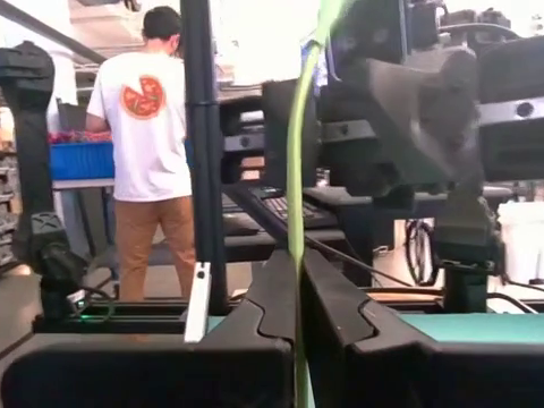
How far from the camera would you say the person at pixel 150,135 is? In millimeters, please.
1537 mm
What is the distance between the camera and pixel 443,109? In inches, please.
6.4 in
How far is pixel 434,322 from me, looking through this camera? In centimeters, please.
47.6 cm
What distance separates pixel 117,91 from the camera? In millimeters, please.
1502 mm
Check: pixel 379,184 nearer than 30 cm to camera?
Yep
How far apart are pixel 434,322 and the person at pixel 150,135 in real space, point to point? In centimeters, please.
136.0 cm
